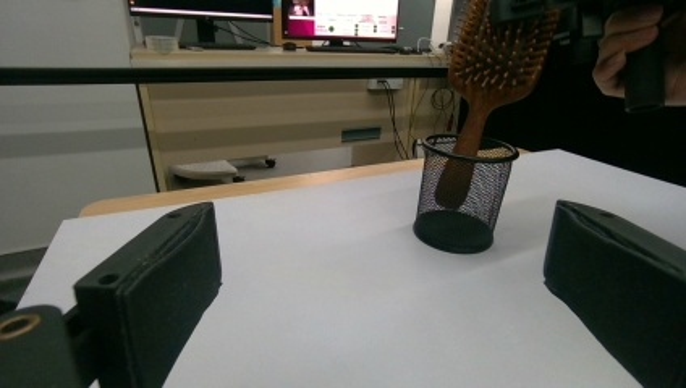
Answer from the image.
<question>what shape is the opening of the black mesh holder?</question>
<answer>it's round.</answer>
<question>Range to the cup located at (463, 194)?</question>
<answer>32cm</answer>
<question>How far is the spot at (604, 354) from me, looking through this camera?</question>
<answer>23cm</answer>
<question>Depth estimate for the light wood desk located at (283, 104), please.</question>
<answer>144cm</answer>
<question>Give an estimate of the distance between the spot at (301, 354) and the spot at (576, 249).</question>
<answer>19cm</answer>
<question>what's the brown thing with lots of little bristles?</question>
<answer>a hairbrush</answer>
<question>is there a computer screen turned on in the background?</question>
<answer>yes, there's a screen lit up on the desk at the back.</answer>
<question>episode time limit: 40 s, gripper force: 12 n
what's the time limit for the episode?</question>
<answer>the episode time limit is 40 s.</answer>
